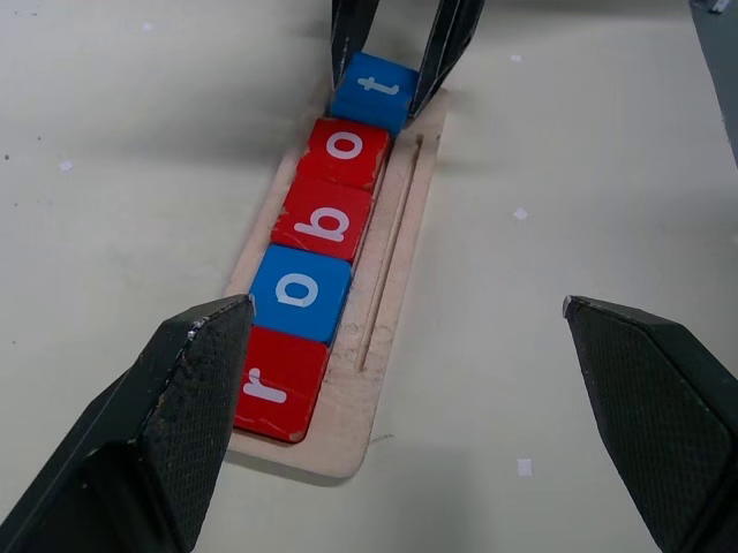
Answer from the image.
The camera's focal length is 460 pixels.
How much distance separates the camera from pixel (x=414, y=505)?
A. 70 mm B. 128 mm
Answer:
B.
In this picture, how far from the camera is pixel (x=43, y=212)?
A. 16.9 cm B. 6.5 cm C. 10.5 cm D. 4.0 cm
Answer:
A.
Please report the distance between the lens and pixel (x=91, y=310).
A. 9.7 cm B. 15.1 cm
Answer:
B.
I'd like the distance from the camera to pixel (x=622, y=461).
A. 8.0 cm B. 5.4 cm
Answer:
A.
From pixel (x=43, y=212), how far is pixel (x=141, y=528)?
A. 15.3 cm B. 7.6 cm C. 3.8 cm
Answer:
A.
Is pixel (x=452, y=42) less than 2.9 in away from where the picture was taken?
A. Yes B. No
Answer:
B.
